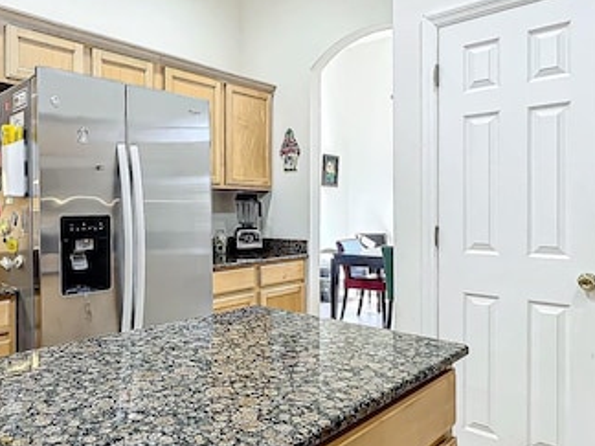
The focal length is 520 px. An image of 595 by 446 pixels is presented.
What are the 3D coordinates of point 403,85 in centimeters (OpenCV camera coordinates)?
(49, -68, 263)

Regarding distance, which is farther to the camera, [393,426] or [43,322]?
[43,322]

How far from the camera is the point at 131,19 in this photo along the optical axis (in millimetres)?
3377

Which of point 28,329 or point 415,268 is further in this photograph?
point 415,268

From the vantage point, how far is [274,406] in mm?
904

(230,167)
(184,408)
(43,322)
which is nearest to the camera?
(184,408)

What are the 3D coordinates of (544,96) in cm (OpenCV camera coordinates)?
(98, -52, 227)

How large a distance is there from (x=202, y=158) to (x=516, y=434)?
1.97 metres

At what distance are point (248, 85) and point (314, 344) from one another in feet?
9.50

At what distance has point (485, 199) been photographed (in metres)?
2.43

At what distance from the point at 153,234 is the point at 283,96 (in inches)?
75.5

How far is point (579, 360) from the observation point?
2.23 m

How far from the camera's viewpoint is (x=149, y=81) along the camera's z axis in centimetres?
313

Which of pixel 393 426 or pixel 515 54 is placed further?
pixel 515 54

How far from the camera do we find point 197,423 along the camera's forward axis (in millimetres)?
813

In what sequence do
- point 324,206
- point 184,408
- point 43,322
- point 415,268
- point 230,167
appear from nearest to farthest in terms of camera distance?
point 184,408
point 43,322
point 415,268
point 230,167
point 324,206

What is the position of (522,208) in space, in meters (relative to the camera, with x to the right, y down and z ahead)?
(0.92, -0.07, 2.34)

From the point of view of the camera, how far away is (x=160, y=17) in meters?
3.58

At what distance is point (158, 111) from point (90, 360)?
173 cm

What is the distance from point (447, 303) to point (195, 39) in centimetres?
266

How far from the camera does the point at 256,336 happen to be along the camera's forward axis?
1.38 m

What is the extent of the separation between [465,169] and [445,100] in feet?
1.11

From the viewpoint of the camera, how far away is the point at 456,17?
2.46m
